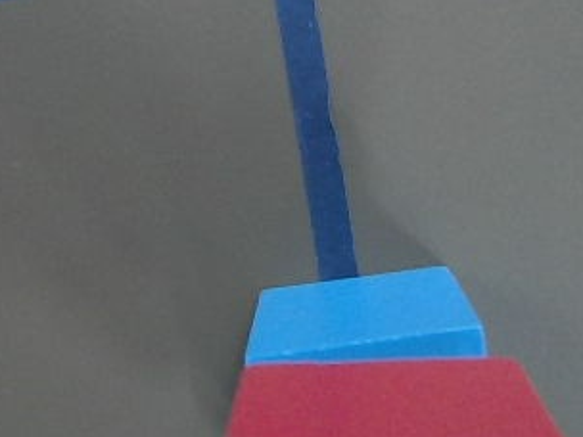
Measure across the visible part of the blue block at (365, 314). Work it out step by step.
Real span ≈ 4.9 cm
Edges: (256, 319), (474, 310)
Span in pixels = √((474 − 256)² + (319 − 310)²) = 218 px
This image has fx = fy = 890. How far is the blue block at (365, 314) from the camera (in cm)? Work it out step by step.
Distance = focal length × real span ÷ span in pixels = 890 × 4.9 ÷ 218 = 20.0 cm
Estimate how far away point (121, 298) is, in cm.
22.8
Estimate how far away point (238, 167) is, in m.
0.226
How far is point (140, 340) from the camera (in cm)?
22.9
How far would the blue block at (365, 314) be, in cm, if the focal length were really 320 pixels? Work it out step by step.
Distance = focal length × real span ÷ span in pixels = 320 × 4.9 ÷ 218 = 7.2 cm
